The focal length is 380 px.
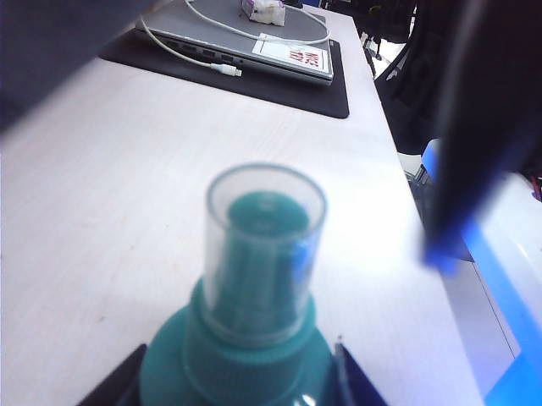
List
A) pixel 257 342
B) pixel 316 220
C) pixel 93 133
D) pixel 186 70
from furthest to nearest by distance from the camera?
pixel 186 70 → pixel 93 133 → pixel 316 220 → pixel 257 342

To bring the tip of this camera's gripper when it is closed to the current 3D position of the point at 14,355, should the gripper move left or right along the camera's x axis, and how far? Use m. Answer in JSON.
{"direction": "left", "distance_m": 0.092}

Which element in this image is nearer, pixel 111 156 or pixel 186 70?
pixel 111 156

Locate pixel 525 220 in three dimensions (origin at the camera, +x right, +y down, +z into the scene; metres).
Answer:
(0.205, 0.014, 0.320)

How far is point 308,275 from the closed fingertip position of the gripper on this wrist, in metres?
0.11

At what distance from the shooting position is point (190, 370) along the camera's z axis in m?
0.08

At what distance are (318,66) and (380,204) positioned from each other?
8.83 inches

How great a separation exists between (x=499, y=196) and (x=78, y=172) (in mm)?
337

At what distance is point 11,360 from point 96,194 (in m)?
0.10

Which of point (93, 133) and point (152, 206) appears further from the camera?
point (93, 133)

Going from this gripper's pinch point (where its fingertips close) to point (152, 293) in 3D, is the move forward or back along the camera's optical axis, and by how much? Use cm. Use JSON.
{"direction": "forward", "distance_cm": 8.8}

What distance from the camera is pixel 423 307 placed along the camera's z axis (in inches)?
8.44

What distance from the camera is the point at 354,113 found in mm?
415

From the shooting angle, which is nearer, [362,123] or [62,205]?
[62,205]

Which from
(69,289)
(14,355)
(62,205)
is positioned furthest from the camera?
(62,205)

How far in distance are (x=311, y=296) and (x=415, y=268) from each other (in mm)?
84

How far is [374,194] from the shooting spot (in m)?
0.30

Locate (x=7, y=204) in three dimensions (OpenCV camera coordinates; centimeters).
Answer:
(-14.5, 0.0, 20.7)

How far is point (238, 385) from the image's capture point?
0.07 meters

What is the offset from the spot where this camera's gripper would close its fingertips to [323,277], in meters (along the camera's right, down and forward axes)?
(0.035, 0.004, 0.121)

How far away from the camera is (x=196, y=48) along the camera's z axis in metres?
0.42

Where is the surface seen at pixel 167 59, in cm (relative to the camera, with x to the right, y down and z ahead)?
(-11.7, -15.3, 40.7)

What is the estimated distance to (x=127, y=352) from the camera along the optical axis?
158mm

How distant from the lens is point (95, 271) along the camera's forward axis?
185mm

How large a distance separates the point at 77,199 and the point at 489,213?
304 mm

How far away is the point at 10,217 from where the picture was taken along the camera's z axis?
0.657 ft

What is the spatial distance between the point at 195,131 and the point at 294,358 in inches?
10.25
